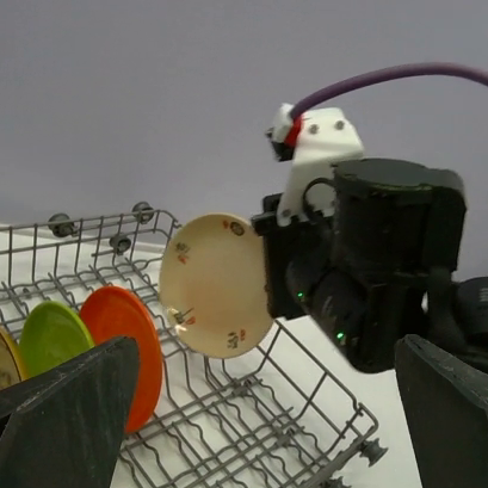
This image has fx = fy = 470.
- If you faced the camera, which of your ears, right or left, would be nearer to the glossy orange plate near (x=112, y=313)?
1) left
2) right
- 2) right
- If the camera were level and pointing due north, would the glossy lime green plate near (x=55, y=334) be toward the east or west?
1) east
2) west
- 2) west
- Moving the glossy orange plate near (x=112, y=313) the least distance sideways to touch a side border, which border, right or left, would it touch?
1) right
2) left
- 2) left
